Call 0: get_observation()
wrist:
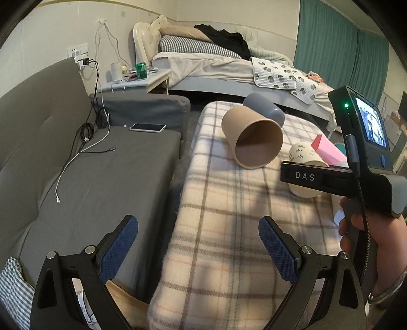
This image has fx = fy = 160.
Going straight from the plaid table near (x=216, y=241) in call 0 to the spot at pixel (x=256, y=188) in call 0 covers 10.1 centimeters.
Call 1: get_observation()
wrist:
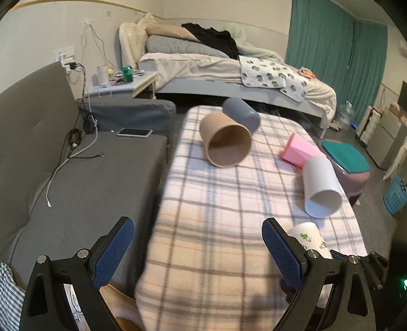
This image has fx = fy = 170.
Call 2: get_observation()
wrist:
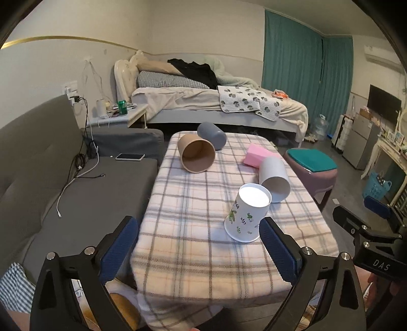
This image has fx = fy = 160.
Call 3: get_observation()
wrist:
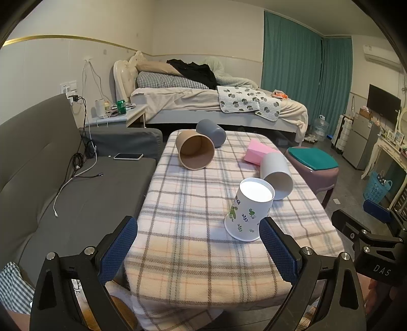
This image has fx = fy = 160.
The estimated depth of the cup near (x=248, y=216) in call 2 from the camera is 21.2 centimeters.
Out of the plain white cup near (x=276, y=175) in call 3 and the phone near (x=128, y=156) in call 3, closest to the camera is the plain white cup.
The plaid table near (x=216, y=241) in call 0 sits 16.4 centimeters from the camera.
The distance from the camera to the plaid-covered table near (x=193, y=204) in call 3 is 28.8 centimeters.
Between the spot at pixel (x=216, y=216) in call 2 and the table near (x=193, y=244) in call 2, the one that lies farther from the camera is the spot at pixel (x=216, y=216) in call 2.
